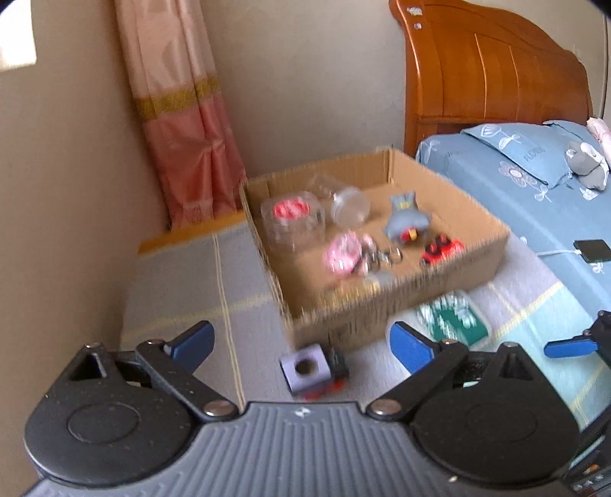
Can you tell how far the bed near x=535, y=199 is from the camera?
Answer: 60 centimetres
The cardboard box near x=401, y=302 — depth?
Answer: 23 centimetres
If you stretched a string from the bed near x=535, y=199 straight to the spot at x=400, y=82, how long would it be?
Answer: 71 centimetres
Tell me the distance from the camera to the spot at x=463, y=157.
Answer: 79 centimetres
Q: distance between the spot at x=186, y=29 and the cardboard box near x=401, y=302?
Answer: 68 centimetres
